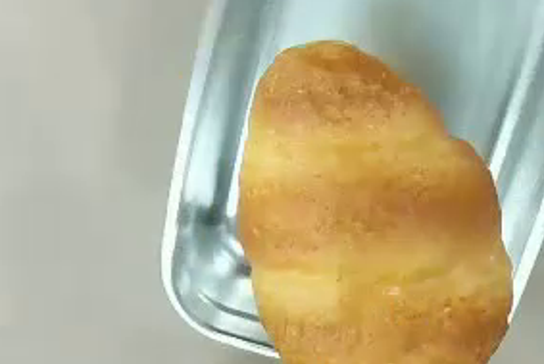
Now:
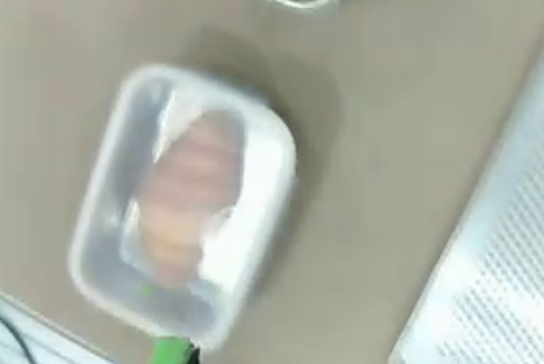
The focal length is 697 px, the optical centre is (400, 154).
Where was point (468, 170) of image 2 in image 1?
out of view
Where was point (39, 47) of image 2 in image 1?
out of view
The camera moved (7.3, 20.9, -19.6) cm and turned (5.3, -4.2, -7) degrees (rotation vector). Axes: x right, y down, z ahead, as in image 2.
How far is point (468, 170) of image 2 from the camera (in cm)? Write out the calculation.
In image 1: out of view, so can't triangulate
Estimated depth ≈ 50.3 cm
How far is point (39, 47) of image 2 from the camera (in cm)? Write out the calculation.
In image 1: out of view, so can't triangulate
Estimated depth ≈ 51.7 cm
